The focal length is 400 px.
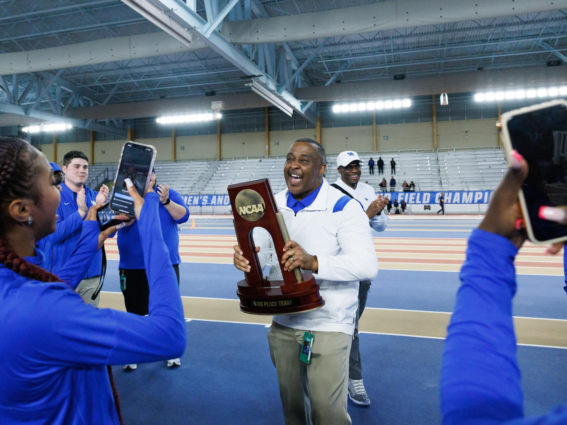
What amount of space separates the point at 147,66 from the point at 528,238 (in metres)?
26.3

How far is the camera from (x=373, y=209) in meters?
3.92

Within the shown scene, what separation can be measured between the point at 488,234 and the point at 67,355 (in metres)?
1.07

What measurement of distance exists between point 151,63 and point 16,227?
24933 millimetres

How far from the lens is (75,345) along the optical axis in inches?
41.3

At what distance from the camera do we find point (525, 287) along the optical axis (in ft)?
23.8

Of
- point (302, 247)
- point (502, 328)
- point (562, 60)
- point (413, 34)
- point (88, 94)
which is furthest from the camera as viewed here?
point (88, 94)

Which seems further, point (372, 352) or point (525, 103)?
point (525, 103)

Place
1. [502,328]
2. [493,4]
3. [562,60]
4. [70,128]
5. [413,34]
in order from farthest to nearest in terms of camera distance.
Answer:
1. [70,128]
2. [562,60]
3. [413,34]
4. [493,4]
5. [502,328]

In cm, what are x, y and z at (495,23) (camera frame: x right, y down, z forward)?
(995, -888, 1864)

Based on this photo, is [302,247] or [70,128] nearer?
[302,247]

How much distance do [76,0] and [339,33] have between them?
10.7 meters

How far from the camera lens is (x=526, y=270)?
878 cm

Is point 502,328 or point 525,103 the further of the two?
point 525,103

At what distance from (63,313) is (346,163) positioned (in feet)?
11.7

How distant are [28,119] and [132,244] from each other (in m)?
24.1

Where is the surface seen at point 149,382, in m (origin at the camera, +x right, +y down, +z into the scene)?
(-1.35, 1.71, 4.00)

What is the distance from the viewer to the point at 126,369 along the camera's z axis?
4.28 metres

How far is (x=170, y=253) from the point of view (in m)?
4.27

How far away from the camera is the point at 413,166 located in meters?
28.9

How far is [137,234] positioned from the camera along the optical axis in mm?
4140

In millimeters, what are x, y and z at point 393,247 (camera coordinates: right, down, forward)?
(3353, 1060, 12071)

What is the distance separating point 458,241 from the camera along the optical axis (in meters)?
13.0
